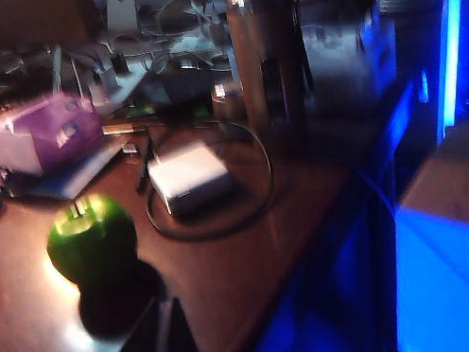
If image x increased to the left instead, would the x of the apple minus the x of the white power adapter be positive or negative?
A) negative
B) positive
B
In a mirrored copy of the camera image, which side of the apple would the white power adapter appear on: right or left?
A) right
B) left
B
